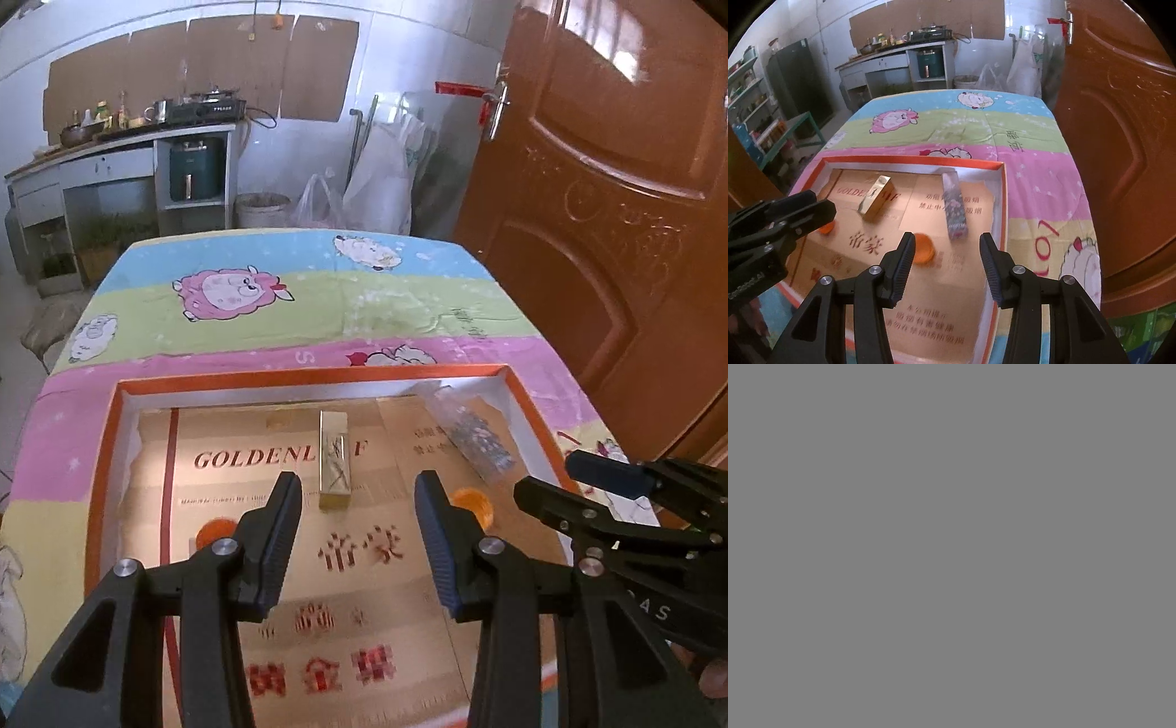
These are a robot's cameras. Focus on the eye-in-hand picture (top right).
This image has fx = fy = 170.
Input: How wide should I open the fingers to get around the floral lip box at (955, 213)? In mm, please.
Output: 20 mm
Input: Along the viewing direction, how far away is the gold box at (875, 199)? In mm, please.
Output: 195 mm
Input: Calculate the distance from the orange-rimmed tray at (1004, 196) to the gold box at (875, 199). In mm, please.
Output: 147 mm
